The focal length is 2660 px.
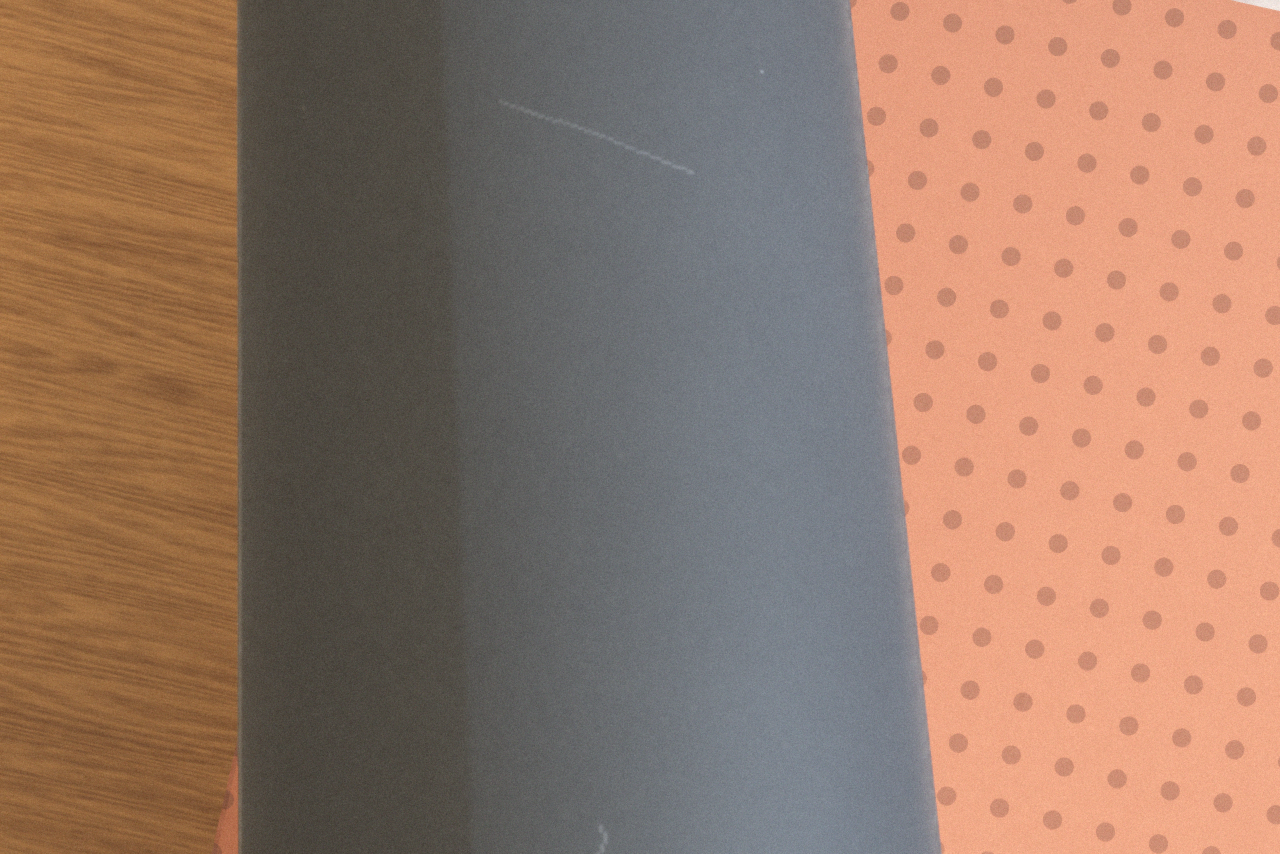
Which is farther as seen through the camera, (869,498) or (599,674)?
(869,498)

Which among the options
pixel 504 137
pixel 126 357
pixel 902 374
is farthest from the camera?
pixel 126 357

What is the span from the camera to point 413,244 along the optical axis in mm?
284

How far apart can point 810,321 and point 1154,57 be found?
69.9 cm

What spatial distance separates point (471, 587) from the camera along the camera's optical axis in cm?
26.6

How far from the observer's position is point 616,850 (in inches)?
10.03

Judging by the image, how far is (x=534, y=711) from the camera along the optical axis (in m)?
0.261

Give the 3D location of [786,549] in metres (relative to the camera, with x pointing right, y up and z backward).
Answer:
(0.015, -0.013, -0.274)

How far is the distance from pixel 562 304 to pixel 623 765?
0.165ft

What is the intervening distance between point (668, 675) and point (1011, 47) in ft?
2.384

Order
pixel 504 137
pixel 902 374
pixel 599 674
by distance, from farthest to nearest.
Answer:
1. pixel 902 374
2. pixel 504 137
3. pixel 599 674

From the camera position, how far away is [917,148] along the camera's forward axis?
0.958 meters

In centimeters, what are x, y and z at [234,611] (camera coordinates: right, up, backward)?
(-24.5, -11.1, -160.5)

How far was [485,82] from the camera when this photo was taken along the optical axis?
28.9 centimetres

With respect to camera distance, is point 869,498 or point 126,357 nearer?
point 869,498

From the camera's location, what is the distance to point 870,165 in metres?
0.958

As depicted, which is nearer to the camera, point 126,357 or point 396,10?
point 396,10

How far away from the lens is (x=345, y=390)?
28.2 cm

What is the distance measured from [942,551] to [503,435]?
69.5 cm

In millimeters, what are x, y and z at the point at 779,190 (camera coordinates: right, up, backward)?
(15, 26, -294)

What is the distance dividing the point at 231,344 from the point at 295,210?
132.8cm

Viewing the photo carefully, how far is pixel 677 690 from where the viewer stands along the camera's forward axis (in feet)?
0.860

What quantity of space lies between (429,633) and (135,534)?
137.0cm
